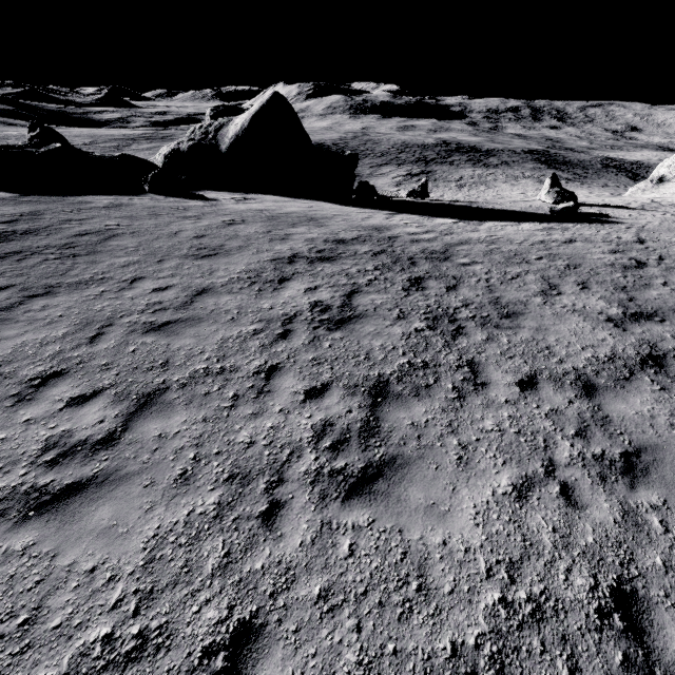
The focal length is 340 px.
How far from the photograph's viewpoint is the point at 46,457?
16.4ft

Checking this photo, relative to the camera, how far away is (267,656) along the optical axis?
3.28 meters

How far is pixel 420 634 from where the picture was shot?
3447 mm

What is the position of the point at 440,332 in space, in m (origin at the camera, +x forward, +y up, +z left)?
(7.98, 0.11, -2.43)

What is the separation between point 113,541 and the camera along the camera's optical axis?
161 inches

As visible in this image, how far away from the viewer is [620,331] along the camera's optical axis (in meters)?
8.23

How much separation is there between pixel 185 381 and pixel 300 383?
7.12 feet

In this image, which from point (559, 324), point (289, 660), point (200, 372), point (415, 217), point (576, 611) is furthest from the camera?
point (415, 217)

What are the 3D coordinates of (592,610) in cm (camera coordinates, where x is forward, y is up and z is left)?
(365, -295, -276)

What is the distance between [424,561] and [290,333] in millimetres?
5104

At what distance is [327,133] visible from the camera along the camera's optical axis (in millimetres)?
79312

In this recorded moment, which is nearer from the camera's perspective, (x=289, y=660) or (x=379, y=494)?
(x=289, y=660)

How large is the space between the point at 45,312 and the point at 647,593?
11.9 meters

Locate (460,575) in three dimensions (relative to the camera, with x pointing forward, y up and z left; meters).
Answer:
(3.89, -2.74, -1.42)

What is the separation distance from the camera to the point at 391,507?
452 centimetres

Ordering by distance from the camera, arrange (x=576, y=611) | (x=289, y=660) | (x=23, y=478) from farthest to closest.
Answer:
(x=23, y=478) > (x=576, y=611) > (x=289, y=660)

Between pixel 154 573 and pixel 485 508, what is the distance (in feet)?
13.6

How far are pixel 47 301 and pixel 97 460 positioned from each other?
5.86m

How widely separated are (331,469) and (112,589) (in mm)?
2817

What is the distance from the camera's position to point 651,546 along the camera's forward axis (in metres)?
4.20

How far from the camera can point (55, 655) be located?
10.6 ft

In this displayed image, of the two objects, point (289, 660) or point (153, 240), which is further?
point (153, 240)
